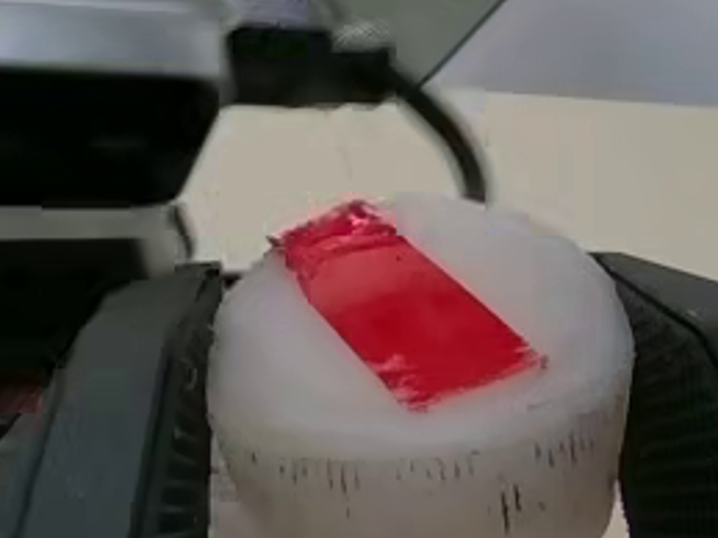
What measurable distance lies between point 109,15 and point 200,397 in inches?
3.08

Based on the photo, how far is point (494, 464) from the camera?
3.25 inches

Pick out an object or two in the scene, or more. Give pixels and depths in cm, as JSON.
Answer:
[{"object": "cap", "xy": [419, 400], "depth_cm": 8.4}]

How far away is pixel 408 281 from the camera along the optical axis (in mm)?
93

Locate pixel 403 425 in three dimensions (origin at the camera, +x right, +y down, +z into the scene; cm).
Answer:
(0.3, 1.2, 8.3)

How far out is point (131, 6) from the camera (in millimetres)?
150

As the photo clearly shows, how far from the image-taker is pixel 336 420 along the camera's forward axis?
0.084 m

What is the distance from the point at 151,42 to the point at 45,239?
0.127 ft

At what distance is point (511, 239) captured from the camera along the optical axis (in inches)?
3.82

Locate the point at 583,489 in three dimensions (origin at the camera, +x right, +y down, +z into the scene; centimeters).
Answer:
(1.7, 1.7, 8.7)

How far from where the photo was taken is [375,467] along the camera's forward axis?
0.272 feet

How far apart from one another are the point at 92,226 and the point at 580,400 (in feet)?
0.338

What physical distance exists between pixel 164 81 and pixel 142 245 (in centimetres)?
3.5

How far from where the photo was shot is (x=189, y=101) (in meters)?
0.152

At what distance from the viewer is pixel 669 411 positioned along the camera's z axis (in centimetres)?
8.4
